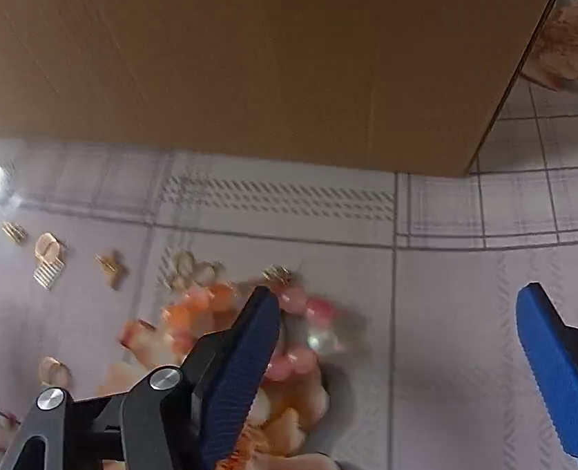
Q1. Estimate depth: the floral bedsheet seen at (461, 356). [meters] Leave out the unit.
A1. 0.151

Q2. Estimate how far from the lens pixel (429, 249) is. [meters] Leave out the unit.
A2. 0.170

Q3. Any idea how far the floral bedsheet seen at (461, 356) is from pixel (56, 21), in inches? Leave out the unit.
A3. 7.9

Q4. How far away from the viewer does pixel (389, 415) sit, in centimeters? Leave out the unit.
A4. 14.7

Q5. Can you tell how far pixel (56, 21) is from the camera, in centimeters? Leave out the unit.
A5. 12.6

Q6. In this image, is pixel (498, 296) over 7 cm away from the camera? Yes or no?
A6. Yes

